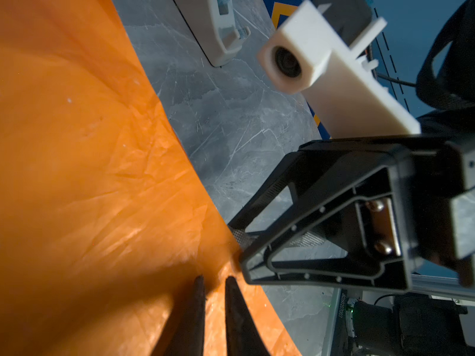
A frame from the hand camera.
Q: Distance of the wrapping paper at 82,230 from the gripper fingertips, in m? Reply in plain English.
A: Around 0.062 meters to the wrapping paper at 82,230.
